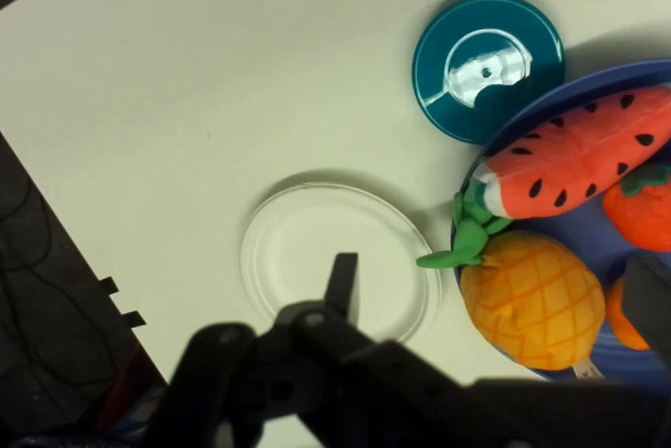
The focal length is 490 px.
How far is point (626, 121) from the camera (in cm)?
28.3
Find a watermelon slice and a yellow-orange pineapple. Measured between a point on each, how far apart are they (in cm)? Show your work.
Watermelon slice: at (586, 149), depth ≈ 28.0 cm
Yellow-orange pineapple: at (532, 301), depth ≈ 30.1 cm
Gap in the image plane ≈ 9.4 cm
Depth gap = 30.1 - 28.0 = 2.1 cm
Straight-line distance = √(gap in the image plane² + depth gap²) = √(9.4² + 2.1²) = 9.6 cm
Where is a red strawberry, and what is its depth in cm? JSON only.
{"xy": [651, 207], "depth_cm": 29.2}
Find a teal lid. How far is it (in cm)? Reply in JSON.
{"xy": [489, 68], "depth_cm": 32.8}
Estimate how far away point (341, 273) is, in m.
0.140
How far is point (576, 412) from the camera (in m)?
0.088
